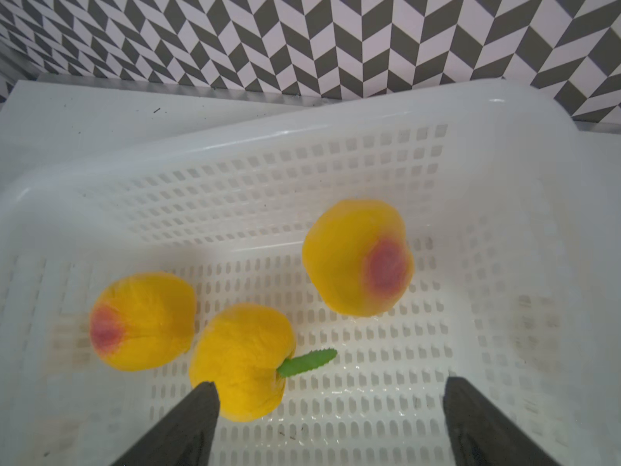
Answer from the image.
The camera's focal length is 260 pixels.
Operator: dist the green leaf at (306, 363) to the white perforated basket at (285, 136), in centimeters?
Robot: Approximately 15cm.
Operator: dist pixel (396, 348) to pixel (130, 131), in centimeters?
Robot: Approximately 39cm.
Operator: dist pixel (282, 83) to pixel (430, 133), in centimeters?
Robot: Approximately 20cm.
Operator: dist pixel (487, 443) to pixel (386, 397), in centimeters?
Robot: Approximately 14cm.
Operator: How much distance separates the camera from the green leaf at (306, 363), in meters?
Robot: Depth: 0.19m.
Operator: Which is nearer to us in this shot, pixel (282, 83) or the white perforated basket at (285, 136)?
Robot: The white perforated basket at (285, 136), I think.
